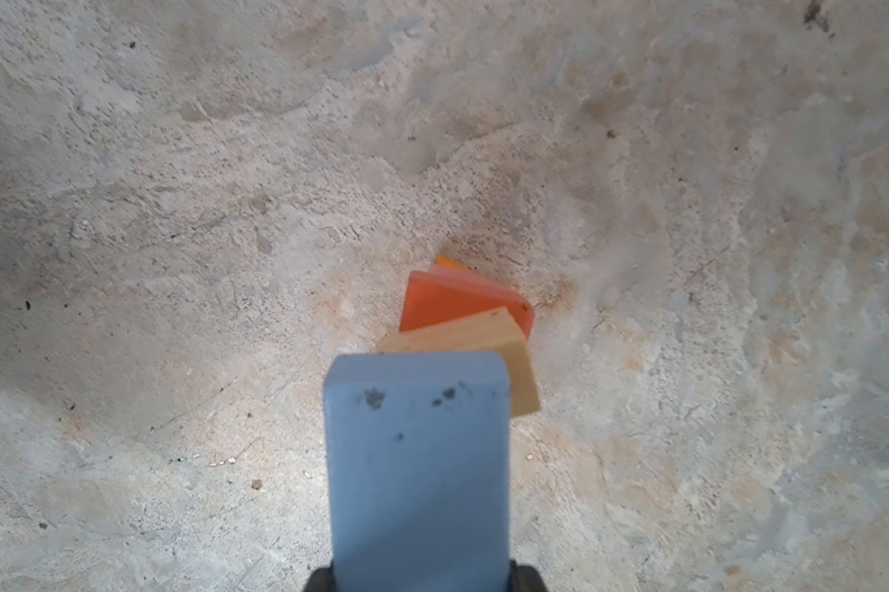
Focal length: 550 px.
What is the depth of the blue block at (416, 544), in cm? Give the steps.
Physical size ≈ 2.8 cm
Opposite edges: (333, 547), (508, 542)
Apparent size = √((508 − 333)² + (547 − 542)²) = 175 px
Distance from the camera = focal length × physical size / apparent size = 550 × 2.8 / 175 = 8.8 cm
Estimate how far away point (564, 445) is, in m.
0.196
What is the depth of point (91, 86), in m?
0.180
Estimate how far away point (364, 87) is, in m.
0.179
